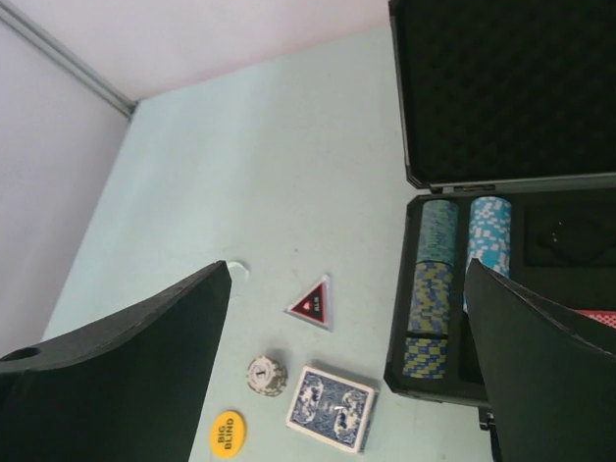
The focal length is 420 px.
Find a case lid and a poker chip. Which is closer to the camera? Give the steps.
Case lid: pixel (570, 83), depth ≈ 39.4 cm
Poker chip: pixel (267, 373), depth ≈ 48.2 cm
Compare the depths: 39.4 < 48.2
Closer to the camera: case lid
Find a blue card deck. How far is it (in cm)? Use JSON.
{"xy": [333, 402], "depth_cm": 44.4}
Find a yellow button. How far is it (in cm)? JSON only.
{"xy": [229, 423], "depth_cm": 50.0}
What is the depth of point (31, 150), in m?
0.812
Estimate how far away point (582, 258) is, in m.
0.371
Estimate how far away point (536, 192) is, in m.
0.413
